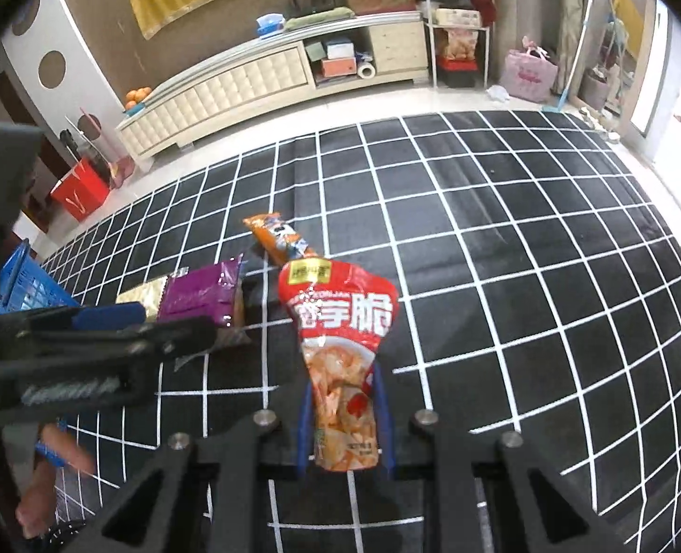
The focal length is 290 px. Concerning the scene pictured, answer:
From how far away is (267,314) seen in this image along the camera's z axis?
0.697ft

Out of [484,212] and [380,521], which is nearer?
[380,521]

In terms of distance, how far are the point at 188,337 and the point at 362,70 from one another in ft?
4.913

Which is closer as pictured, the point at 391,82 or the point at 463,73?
the point at 463,73

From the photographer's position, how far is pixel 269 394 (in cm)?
18.0

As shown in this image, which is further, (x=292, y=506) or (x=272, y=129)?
(x=272, y=129)

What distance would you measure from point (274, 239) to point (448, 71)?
1.441 meters

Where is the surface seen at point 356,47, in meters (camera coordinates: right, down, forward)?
(0.073, -1.134, 1.098)

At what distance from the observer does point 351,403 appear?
9.7 cm

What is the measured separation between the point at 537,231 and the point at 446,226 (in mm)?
82

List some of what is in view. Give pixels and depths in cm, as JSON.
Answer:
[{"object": "red snack packet", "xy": [343, 317], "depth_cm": 11.0}, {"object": "cream cabinet", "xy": [230, 91], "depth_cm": 115.1}]

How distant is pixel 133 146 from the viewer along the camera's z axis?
124.5 centimetres

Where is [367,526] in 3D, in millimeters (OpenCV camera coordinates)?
(16, 148, 123)

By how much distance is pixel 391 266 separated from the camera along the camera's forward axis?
21.1cm

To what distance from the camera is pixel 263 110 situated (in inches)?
50.36

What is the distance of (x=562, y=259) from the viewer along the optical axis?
0.594ft

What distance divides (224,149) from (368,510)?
1470 millimetres

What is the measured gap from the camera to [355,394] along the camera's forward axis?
0.324 ft
